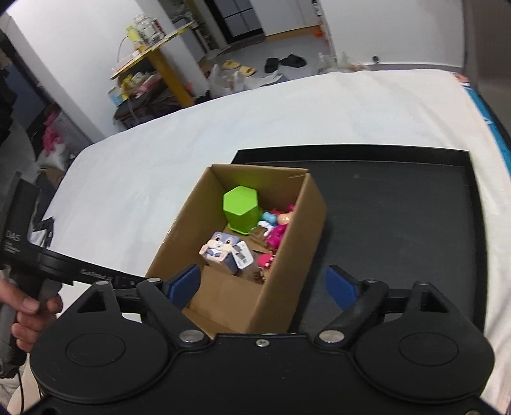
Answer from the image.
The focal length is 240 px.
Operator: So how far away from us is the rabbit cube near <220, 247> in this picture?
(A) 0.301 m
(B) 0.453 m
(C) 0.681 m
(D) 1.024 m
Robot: A
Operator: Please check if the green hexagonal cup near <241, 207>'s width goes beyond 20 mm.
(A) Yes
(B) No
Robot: A
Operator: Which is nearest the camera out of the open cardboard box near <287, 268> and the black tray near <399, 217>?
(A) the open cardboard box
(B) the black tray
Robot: A
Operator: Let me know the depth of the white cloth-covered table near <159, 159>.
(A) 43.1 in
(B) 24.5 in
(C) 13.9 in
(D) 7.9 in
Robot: B
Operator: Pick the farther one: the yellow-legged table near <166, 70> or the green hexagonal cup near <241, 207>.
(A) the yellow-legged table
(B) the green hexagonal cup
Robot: A
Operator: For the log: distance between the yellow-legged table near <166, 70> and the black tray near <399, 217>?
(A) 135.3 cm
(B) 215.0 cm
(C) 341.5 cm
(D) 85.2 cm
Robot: A
